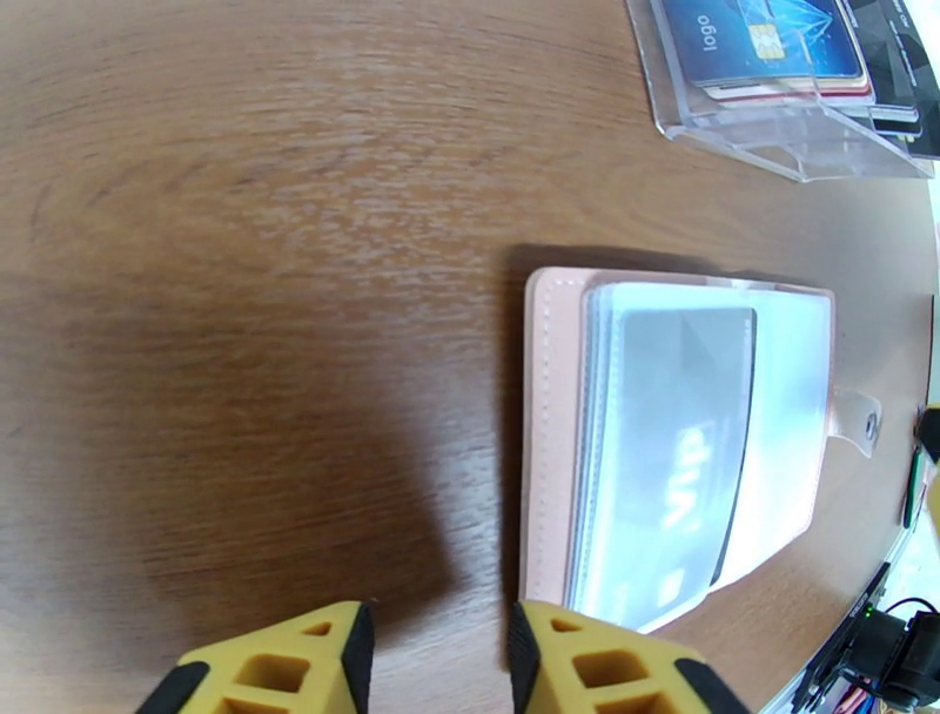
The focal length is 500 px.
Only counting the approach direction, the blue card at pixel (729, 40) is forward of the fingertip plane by 0.060 m.
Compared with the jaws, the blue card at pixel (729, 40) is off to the right.
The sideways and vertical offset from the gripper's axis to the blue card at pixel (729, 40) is 0.071 m right and 0.119 m up.
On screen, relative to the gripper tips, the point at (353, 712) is lower.
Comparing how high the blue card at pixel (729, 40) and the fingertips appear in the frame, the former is higher.
